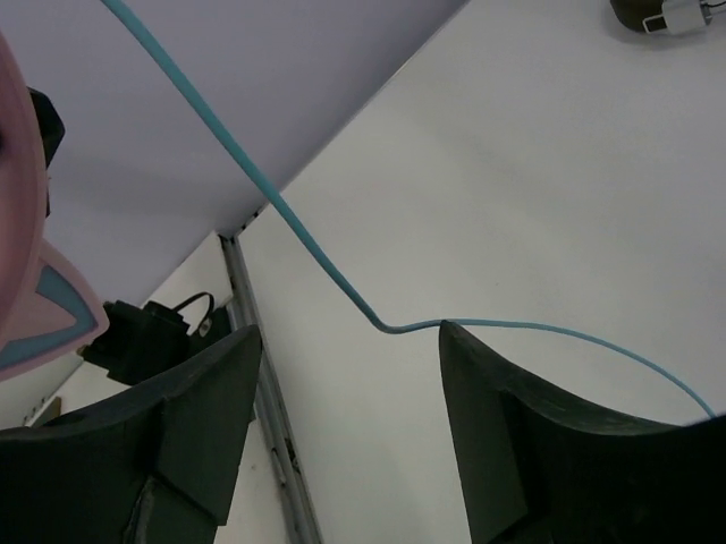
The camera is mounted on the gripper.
Of the spot at column 61, row 30 and the spot at column 647, row 411, the shallower in depth is the spot at column 647, row 411.
Seen from the camera, the spot at column 185, row 187 lies at a depth of 69 cm.
Of the spot at column 376, row 363 and the spot at column 295, row 185, nearest the camera position is the spot at column 376, row 363.
The vector from the spot at column 61, row 30 to the spot at column 354, row 150 has a length of 38 cm.
Subtracting the depth of the spot at column 469, row 183 from that of the spot at column 354, row 150 gives 16 cm.
